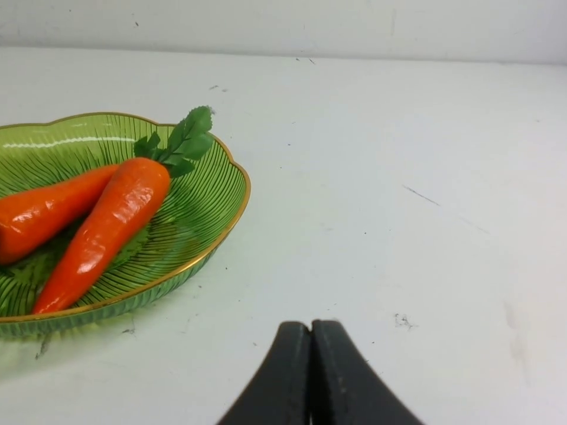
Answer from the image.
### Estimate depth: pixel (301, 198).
The distance from the camera to pixel (301, 198) is 44.0 cm.

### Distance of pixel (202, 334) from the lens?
The camera's distance to pixel (202, 334) comes out to 31.2 cm.

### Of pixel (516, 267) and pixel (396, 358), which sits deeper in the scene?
Of pixel (516, 267) and pixel (396, 358), the one farther from the camera is pixel (516, 267).

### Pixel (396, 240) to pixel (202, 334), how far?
Pixel (202, 334) lies at a distance from pixel (396, 240) of about 16.2 cm.

